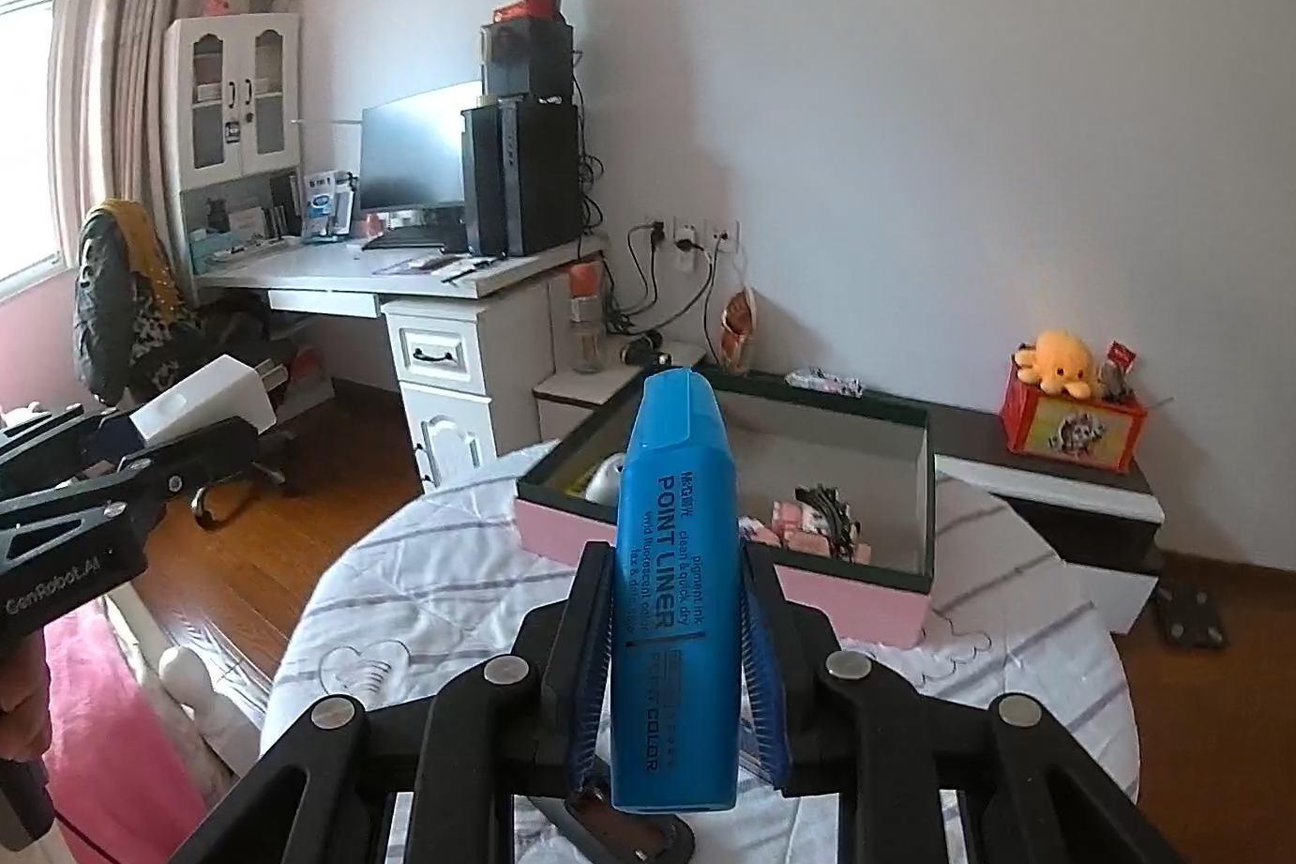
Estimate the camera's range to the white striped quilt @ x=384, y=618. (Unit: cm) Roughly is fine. 33 centimetres
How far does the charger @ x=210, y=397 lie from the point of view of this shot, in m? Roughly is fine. 0.15 metres
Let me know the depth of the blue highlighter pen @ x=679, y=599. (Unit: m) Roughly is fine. 0.09 metres
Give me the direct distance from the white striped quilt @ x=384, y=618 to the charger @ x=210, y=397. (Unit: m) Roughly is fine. 0.23 metres
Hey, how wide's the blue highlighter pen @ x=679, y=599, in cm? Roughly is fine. 2 centimetres
